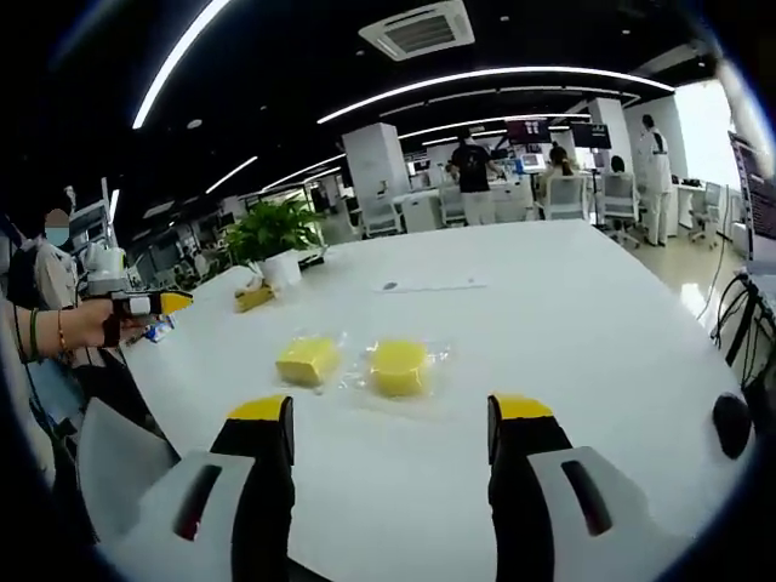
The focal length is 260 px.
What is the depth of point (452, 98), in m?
4.289
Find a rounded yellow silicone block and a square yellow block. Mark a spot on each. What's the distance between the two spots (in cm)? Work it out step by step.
Rounded yellow silicone block: at (397, 360), depth ~ 33.1 cm
Square yellow block: at (308, 360), depth ~ 37.1 cm
Offset across the image ~ 13.6 cm
Depth offset = 37.1 - 33.1 = 4.0 cm
Total distance = sqrt(offset across the image**2 + depth offset**2) = sqrt(13.6**2 + 4.0**2) = 14.2 cm
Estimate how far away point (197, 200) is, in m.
4.717
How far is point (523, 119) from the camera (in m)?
2.440
